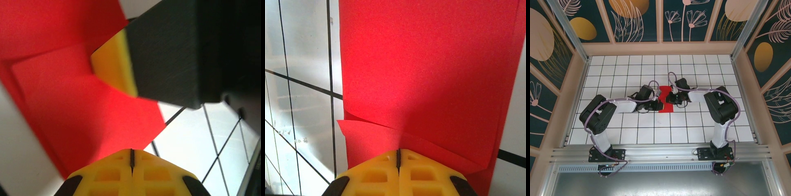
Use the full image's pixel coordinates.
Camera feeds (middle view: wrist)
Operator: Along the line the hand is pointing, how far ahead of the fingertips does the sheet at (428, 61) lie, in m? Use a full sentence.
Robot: The forward offset of the sheet at (428, 61) from the gripper's fingertips along the gripper's pointing direction is 0.007 m.
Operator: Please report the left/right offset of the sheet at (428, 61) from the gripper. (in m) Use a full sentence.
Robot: The arm's lateral step to align the jaws with the sheet at (428, 61) is 0.013 m to the right.
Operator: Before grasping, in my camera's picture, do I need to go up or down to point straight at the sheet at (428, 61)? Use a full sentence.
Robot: From the wrist cam's viewpoint, getting the tool on the sheet at (428, 61) means going up.
